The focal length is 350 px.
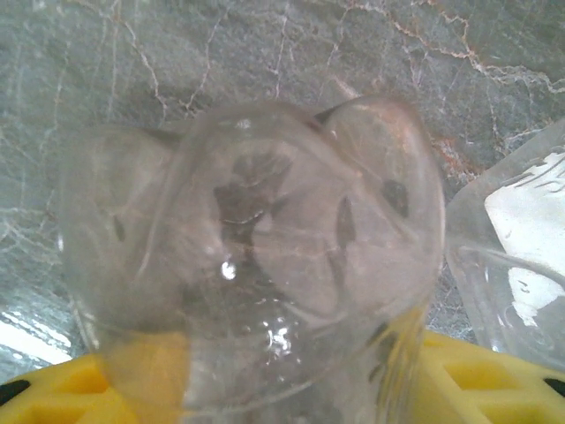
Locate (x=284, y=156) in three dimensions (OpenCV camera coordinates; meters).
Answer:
(0.002, -0.015, 0.094)

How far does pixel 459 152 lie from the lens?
4.49 inches

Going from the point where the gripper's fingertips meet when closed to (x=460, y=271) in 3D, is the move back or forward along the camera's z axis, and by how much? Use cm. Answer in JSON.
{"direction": "forward", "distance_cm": 3.2}

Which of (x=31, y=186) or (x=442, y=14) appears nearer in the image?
(x=31, y=186)

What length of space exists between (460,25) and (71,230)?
4.87 inches

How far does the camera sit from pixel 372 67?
9.8cm

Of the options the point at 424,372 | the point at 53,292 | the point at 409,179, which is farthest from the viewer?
the point at 409,179

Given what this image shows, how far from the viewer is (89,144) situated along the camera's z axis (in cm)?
8.1

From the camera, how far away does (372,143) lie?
0.103 m

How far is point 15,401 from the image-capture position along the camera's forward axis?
2.40 inches

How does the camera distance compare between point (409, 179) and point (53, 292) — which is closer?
point (53, 292)

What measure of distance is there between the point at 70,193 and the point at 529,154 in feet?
0.481

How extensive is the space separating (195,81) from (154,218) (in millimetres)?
36

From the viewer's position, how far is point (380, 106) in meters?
0.102

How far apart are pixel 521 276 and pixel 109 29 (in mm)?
161

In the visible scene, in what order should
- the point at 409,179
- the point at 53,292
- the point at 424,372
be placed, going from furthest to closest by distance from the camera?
the point at 409,179
the point at 53,292
the point at 424,372

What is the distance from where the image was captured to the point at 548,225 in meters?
0.135

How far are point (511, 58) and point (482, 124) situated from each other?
0.89 inches

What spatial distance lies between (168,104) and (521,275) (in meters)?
0.143

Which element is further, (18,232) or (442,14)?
(442,14)

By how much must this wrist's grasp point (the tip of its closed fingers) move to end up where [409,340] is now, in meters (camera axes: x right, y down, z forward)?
(0.028, -0.006, -0.016)

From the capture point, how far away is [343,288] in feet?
0.355

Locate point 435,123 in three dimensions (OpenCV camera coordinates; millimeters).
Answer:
(50, -28, 109)

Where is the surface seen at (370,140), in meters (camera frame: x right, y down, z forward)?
(0.027, -0.022, 0.103)

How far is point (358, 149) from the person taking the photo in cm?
10.2

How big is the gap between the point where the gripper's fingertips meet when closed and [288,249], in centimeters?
2.5

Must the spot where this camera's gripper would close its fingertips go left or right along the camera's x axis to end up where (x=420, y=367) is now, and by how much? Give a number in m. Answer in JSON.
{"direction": "right", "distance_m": 0.026}
